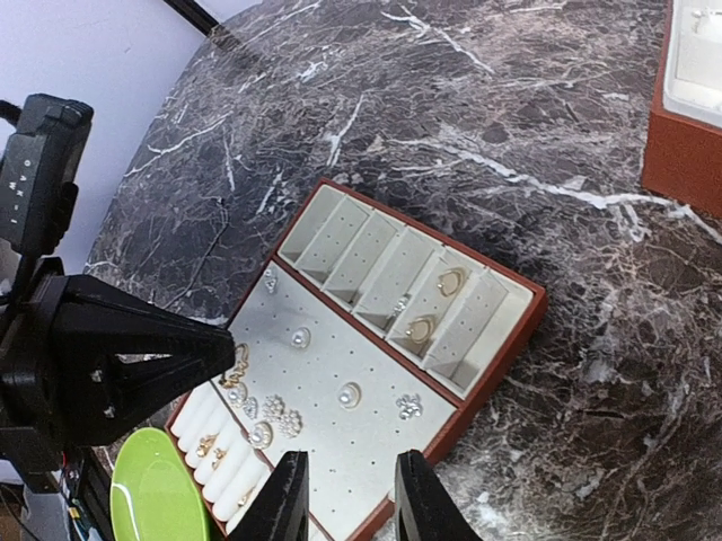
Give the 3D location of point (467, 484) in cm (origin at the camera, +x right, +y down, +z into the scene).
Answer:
(5.4, 9.8, 15.4)

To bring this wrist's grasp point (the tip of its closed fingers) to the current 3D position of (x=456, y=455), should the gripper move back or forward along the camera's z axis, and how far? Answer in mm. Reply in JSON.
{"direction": "forward", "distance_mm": 69}

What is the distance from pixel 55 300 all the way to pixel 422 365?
0.159 meters

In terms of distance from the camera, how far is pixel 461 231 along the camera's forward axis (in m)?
0.203

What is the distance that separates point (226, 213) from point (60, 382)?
238 millimetres

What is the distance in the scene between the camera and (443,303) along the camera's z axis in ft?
0.607

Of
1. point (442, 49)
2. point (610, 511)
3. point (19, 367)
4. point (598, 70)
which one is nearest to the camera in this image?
point (19, 367)

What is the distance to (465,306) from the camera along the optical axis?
0.542ft

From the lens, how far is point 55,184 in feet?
0.318

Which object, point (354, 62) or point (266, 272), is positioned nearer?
point (266, 272)

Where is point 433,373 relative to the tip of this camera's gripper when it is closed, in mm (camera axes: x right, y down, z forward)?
(36, -8, 68)

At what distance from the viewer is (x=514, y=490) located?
0.465ft

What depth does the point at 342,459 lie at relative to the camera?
0.167m

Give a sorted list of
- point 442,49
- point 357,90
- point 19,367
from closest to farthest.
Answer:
point 19,367 → point 442,49 → point 357,90

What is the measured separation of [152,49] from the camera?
59.5cm

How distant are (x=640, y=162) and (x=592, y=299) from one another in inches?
3.13

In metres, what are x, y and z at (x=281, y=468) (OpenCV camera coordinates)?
(-0.016, 0.046, 0.081)

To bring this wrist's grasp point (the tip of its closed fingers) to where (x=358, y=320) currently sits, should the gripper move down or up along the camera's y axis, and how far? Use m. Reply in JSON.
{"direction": "up", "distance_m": 0.027}

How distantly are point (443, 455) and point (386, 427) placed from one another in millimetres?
31

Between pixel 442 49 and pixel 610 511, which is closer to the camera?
pixel 610 511

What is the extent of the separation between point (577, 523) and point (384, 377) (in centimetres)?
11.3

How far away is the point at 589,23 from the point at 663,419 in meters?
0.253

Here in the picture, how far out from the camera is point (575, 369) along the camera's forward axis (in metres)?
0.147

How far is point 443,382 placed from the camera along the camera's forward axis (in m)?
0.158

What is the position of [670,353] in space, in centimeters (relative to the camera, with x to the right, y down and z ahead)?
(13.8, 3.5, 12.5)

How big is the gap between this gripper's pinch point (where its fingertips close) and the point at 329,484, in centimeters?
8.8

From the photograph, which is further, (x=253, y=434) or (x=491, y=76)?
(x=491, y=76)
